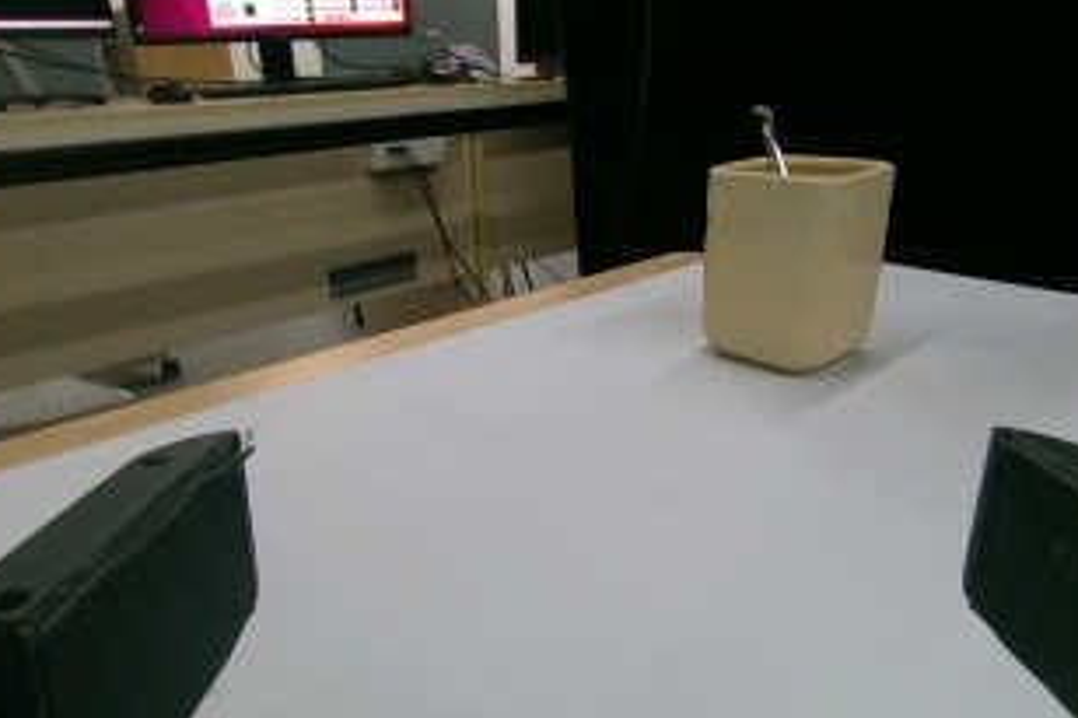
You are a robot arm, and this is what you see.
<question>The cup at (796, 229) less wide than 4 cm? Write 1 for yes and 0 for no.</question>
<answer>0</answer>
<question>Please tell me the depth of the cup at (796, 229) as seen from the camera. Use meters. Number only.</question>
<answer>0.398</answer>
